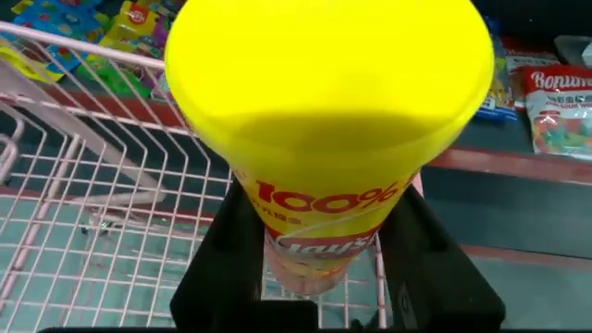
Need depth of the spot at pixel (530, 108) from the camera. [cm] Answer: 51.3 centimeters
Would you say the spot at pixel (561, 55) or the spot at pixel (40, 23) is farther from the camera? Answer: the spot at pixel (561, 55)
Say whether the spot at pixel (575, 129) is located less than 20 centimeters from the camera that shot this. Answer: no
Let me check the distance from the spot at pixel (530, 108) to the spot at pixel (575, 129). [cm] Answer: 7.6 centimeters
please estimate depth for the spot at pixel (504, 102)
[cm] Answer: 49.5 centimeters
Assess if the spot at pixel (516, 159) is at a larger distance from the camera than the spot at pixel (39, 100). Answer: yes
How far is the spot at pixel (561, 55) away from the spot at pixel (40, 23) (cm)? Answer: 93.0 centimeters
